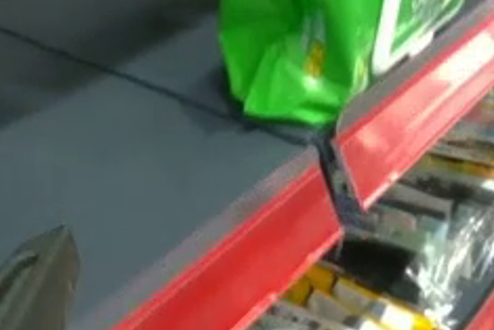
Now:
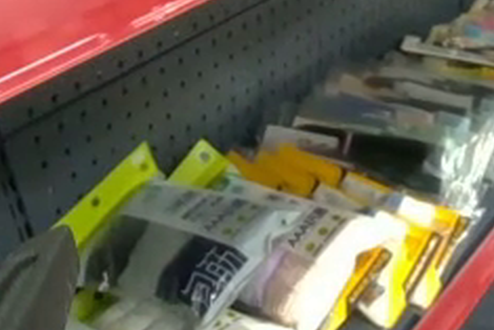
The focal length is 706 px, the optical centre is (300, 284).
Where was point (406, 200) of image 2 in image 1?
[389, 309]
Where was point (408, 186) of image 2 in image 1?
[391, 293]
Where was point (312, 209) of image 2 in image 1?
[307, 324]
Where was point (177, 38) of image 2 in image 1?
hidden
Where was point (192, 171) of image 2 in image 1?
hidden
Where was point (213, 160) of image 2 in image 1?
hidden
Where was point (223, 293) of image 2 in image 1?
out of view
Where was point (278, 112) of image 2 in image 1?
hidden
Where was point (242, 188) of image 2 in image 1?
hidden
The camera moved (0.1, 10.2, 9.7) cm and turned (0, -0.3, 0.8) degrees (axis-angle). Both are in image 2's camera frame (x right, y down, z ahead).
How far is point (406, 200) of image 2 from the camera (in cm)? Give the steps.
In image 1: (389, 309)
Lens distortion: small
With the camera's turn undone = (389, 309) rotated by (0, 0.3, -0.8) degrees = (393, 308)
Disparity in y = 308 - 200 = 108 px
Pixels from centre = 308 - 284 = 24 px
Depth = (focal length * move down - pixels from centre * move ahead) / disparity = (706 * 10.2 - 24 * 9.7) / 108 = (7201.2 - 232.8) / 108 = 6968.4 / 108 = 64.5 cm
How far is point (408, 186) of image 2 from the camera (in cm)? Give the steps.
In image 1: (391, 293)
Lens distortion: small
With the camera's turn undone = (391, 293) rotated by (0, 0.3, -0.8) degrees = (395, 292)
Disparity in y = 292 - 186 = 106 px
Pixels from centre = 292 - 284 = 8 px
Depth = (focal length * move down - pixels from centre * move ahead) / disparity = (706 * 10.2 - 8 * 9.7) / 106 = (7201.2 - 77.6) / 106 = 7123.6 / 106 = 67.2 cm
